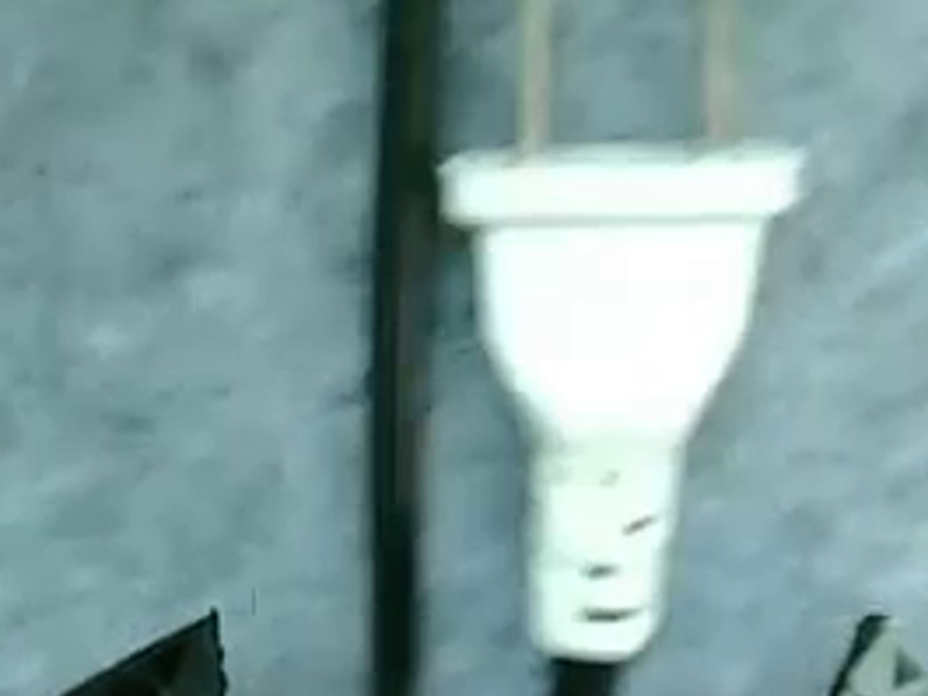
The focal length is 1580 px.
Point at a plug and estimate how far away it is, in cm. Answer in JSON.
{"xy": [614, 253], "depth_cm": 10.5}
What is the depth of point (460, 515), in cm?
12.7
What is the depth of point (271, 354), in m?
0.126
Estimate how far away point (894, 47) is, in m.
0.115
